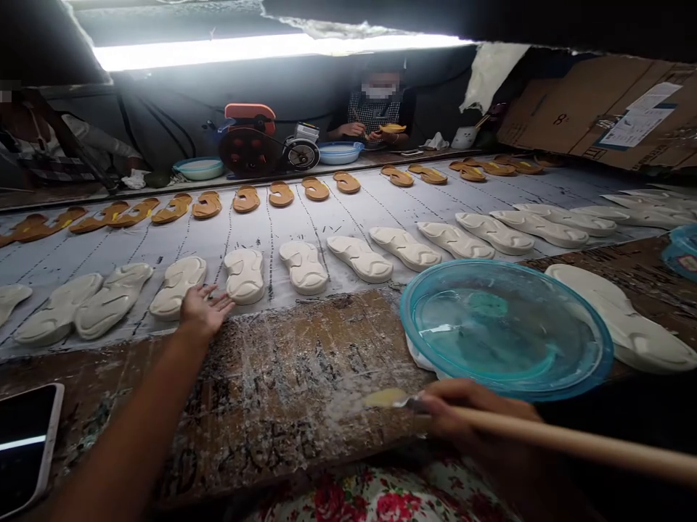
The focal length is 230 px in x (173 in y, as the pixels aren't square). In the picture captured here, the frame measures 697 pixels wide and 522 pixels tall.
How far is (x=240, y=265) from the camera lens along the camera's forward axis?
507 millimetres

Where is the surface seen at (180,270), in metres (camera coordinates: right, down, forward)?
(-0.398, 0.029, 0.492)

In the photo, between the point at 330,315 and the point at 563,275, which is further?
the point at 563,275

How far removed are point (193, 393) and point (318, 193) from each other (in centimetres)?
84.4

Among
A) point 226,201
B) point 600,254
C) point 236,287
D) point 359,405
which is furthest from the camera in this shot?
point 226,201

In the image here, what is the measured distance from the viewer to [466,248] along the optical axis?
23.06 inches

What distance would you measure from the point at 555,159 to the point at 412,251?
1092 millimetres

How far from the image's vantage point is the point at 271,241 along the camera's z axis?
63.1 centimetres

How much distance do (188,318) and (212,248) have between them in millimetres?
380

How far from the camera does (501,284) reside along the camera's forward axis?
40.9 cm

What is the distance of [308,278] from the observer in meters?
0.466

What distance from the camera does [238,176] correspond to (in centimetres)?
92.3

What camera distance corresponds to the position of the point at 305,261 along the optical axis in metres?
0.526

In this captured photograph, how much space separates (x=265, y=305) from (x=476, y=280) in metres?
0.385

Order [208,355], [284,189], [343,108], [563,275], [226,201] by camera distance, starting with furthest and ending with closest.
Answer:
[343,108] → [284,189] → [226,201] → [563,275] → [208,355]

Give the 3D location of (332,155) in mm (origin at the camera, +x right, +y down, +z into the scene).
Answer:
(-81, -644, 1066)

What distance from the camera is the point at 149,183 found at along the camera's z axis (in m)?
0.878

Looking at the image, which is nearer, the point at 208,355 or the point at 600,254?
the point at 208,355

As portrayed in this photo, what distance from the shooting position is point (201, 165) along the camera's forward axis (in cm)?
96.4

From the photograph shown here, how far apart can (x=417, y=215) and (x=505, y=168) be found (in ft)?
2.156

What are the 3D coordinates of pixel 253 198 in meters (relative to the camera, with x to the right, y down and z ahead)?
(-0.360, -0.311, 0.829)

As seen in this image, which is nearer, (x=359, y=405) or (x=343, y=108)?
(x=359, y=405)

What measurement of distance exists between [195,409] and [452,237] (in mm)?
668
